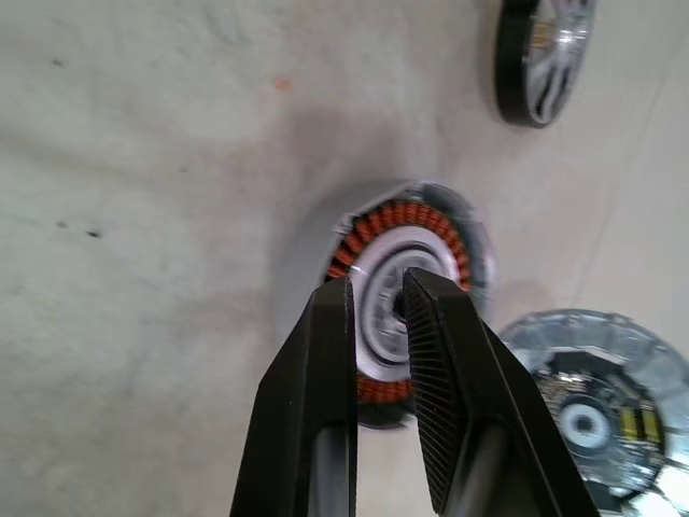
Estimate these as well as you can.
In the actual world, the point at 71,376 is how far from the point at 591,386?
Answer:
17 cm or so.
From the camera, how far is the point at 283,177?
Answer:
It's about 14 cm away.
Work out how far the point at 136,477 is from the camera's viewpoint.
Answer:
It's 13 cm away.
Of the point at 213,345 and the point at 524,123, which lies nearer to the camera?
Answer:
the point at 213,345
What is the distance between the point at 524,123 and the point at 283,177, measured point to point?
Answer:
That's roughly 14 cm.
